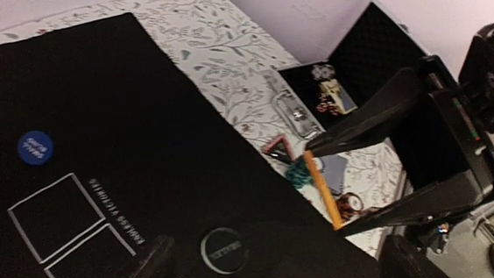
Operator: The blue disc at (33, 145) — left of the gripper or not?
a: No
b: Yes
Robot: b
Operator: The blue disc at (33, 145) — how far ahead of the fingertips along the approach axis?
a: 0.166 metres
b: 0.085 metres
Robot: a
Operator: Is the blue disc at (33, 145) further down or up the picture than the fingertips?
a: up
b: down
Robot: a
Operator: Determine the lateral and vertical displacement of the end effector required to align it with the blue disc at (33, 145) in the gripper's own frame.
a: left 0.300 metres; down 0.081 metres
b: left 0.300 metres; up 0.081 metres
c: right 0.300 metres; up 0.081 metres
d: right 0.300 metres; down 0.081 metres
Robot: a
